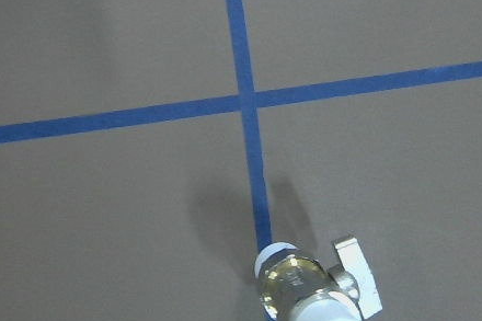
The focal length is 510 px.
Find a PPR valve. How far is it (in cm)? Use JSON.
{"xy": [320, 306], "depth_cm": 24.5}
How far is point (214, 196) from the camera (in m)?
0.316
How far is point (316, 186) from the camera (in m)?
0.324
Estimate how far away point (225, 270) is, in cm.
32.1
